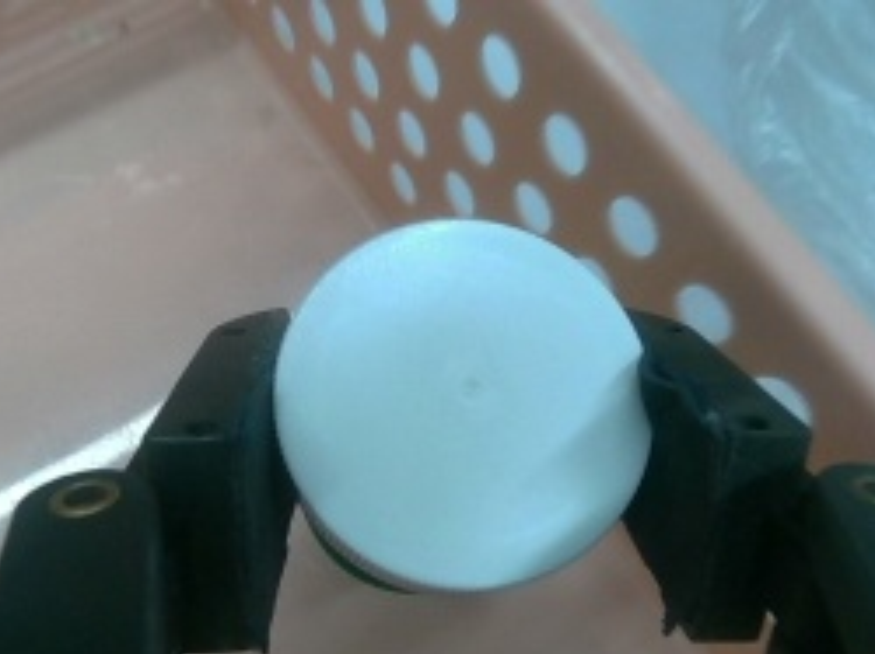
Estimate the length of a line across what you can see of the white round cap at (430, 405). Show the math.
Real span ≈ 3.7 cm
Edges: (274, 405), (642, 405)
Apparent span = 642 - 274 = 368 px
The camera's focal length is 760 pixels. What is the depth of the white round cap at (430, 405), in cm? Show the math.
Distance = focal length * real span / apparent span = 760 * 3.7 / 368 = 7.6 cm
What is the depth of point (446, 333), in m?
0.077
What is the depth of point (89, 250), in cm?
16.7
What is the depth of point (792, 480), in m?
0.064
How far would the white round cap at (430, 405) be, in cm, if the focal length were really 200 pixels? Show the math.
Distance = focal length * real span / apparent span = 200 * 3.7 / 368 = 2.0 cm
